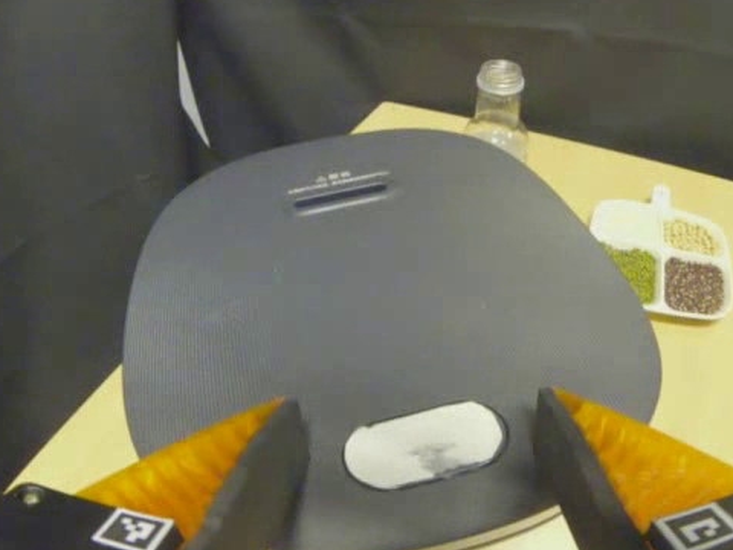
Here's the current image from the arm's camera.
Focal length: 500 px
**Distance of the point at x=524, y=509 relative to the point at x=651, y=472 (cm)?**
6.3

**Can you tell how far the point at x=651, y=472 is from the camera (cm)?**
9.6

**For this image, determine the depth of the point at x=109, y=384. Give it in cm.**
40.8

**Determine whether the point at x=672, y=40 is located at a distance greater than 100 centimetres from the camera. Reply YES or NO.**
NO

